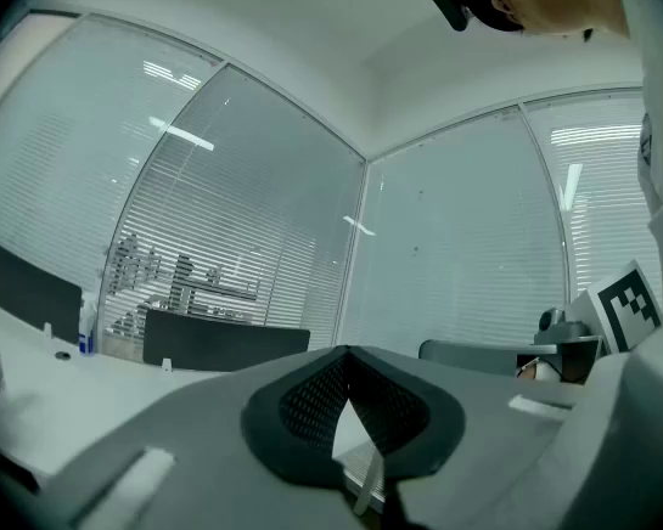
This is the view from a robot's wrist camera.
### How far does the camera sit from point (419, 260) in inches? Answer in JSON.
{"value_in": 34.0}

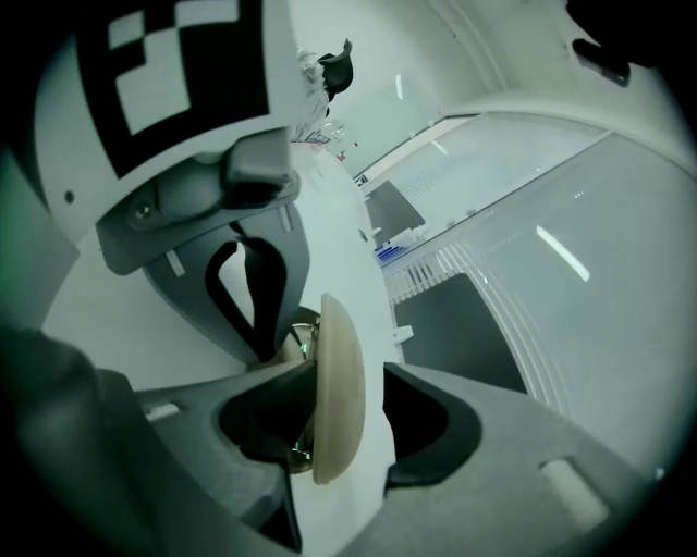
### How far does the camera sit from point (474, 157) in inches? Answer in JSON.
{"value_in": 26.3}

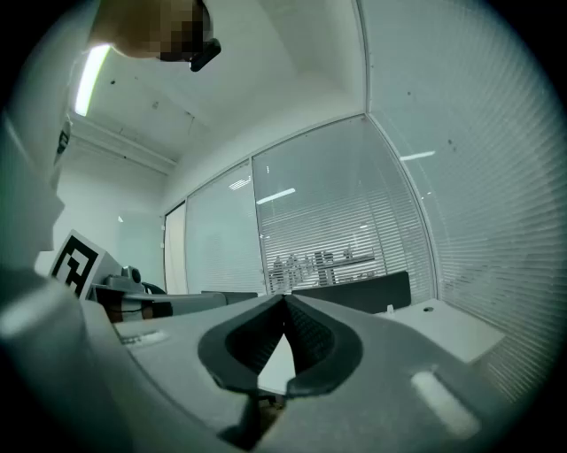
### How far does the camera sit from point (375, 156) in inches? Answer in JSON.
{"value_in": 32.4}

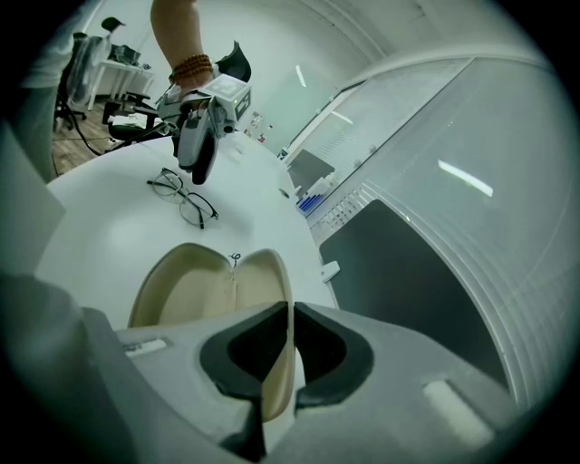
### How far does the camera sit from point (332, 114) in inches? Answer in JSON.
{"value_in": 45.3}

